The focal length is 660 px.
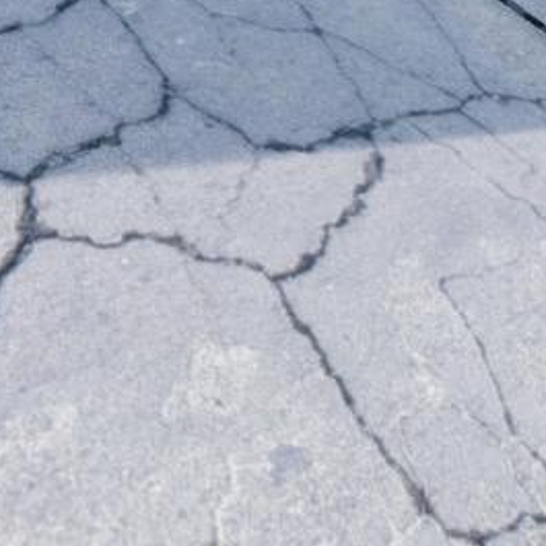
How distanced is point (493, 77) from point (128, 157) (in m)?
1.76

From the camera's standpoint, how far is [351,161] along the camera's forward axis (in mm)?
2092

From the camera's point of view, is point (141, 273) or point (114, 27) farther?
point (114, 27)

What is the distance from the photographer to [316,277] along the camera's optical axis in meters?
1.74

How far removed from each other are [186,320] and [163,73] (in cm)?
95

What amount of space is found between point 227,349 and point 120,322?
0.79 feet

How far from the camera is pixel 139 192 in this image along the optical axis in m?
1.75

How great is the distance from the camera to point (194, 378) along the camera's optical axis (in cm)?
146

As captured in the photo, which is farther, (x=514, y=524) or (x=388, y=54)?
(x=388, y=54)

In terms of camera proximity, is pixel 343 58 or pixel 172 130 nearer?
pixel 172 130

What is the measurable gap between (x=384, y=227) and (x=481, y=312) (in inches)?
14.3

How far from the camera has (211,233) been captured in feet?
5.67

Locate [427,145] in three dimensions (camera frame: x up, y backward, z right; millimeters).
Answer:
(465, -2280, 556)

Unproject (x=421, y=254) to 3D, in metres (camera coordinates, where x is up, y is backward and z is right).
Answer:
(0.06, -1.91, 0.44)

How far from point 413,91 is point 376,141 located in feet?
1.43

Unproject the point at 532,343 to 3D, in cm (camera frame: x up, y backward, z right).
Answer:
(-18, -181, 72)

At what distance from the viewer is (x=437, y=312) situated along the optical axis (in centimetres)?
178

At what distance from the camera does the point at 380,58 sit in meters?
2.58

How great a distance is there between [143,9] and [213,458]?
1.65m

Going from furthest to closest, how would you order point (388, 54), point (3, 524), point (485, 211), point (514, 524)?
point (388, 54), point (485, 211), point (514, 524), point (3, 524)

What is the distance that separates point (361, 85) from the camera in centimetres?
241

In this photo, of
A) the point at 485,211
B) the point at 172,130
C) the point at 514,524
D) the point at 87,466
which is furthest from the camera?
the point at 485,211

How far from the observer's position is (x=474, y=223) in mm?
2072
